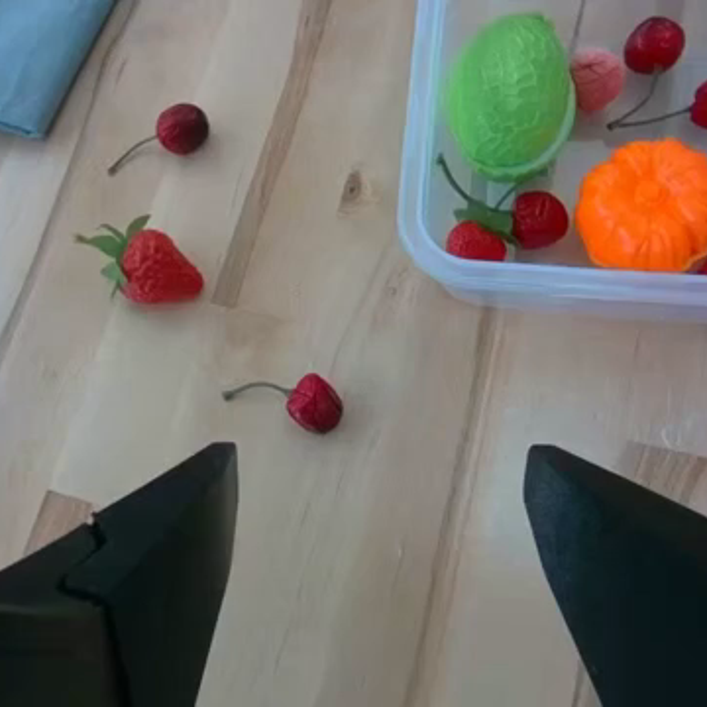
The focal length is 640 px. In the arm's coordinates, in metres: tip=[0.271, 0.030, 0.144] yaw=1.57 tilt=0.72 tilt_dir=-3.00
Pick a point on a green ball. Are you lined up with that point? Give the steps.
Green ball: pixel (511, 91)
Where the gripper would land if it went straight down: (398, 545)
Offset right in the picture ≈ 0.050 m
Offset up in the picture ≈ 0.160 m
Picture right, in the arm's axes = (cos(yaw), sin(yaw)) = (cos(1.57), sin(1.57)) = (0.001, 1.000)
Picture up, in the arm's axes = (-sin(yaw), cos(yaw)) = (-1.000, 0.001)
Move = offset right × picture right + offset up × picture up = 0.050 × (0.001, 1.000) + 0.160 × (-1.000, 0.001) = (-0.160, 0.050) m
Goal = tip + move = (0.271, 0.030) + (-0.160, 0.050) = (0.111, 0.080) m
Distance to move = √((-0.160)² + 0.050²) = 0.168 m
Lined up (within 0.02 m)? 0.168 ≥ 0.02, so no
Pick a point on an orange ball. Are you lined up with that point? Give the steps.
Orange ball: pixel (652, 203)
Where the gripper would land if it went straight down: (398, 545)
Offset right in the picture ≈ 0.097 m
Offset up in the picture ≈ 0.114 m
Picture right, in the arm's axes = (cos(yaw), sin(yaw)) = (cos(1.57), sin(1.57)) = (0.001, 1.000)
Picture up, in the arm's axes = (-sin(yaw), cos(yaw)) = (-1.000, 0.001)
Move = offset right × picture right + offset up × picture up = 0.097 × (0.001, 1.000) + 0.114 × (-1.000, 0.001) = (-0.114, 0.097) m
Goal = tip + move = (0.271, 0.030) + (-0.114, 0.097) = (0.157, 0.127) m
Distance to move = √((-0.114)² + 0.097²) = 0.150 m
Lined up (within 0.02 m)? 0.150 ≥ 0.02, so no
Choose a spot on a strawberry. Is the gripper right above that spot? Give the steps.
Strawberry: pixel (154, 266)
Where the gripper would land if it went straight down: (398, 545)
Offset right in the picture ≈ -0.097 m
Offset up in the picture ≈ 0.111 m
Picture right, in the arm's axes = (cos(yaw), sin(yaw)) = (cos(1.57), sin(1.57)) = (0.001, 1.000)
Picture up, in the arm's axes = (-sin(yaw), cos(yaw)) = (-1.000, 0.001)
Move = offset right × picture right + offset up × picture up = -0.097 × (0.001, 1.000) + 0.111 × (-1.000, 0.001) = (-0.111, -0.097) m
Goal = tip + move = (0.271, 0.030) + (-0.111, -0.097) = (0.160, -0.067) m
Distance to move = √((-0.111)² + (-0.097)²) = 0.147 m
Lined up (within 0.02 m)? 0.147 ≥ 0.02, so no
